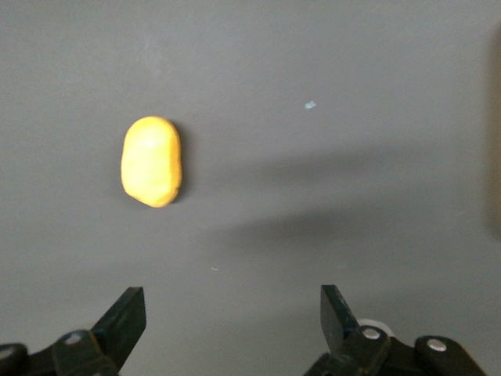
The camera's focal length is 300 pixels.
Width of the potato @ (150, 160) please. Measure in inches. Answer in a sentence. The breadth of the potato @ (150, 160) is about 2.4 inches.
What distance separates the potato @ (150, 160) from the camera (inches)? Answer in a sentence. From where the picture was taken, the potato @ (150, 160) is about 12.0 inches away.
